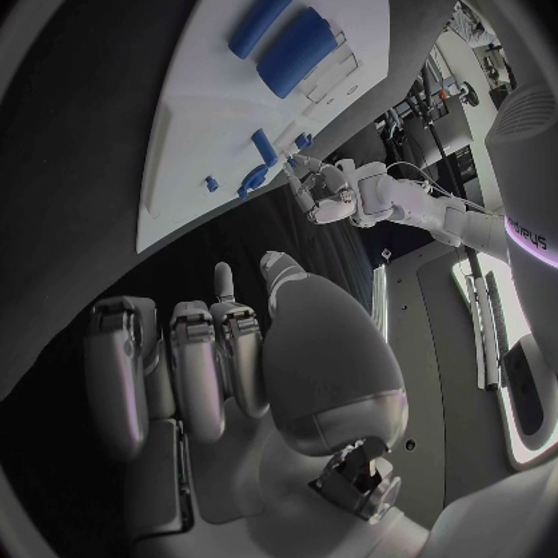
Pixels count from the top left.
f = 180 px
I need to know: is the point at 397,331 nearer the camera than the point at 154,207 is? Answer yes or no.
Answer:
No.
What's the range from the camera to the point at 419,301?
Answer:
238.0 centimeters.
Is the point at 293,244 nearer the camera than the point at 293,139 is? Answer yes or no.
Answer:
No.
